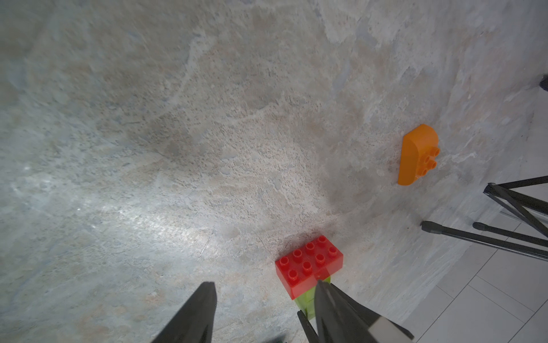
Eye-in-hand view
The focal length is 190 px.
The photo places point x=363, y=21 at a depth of 0.13 meters.
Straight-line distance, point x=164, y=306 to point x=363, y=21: 0.25 meters.
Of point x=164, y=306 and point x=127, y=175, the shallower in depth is point x=127, y=175.
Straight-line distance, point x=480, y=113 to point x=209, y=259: 0.37 meters.
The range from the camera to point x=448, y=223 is 0.39 meters.
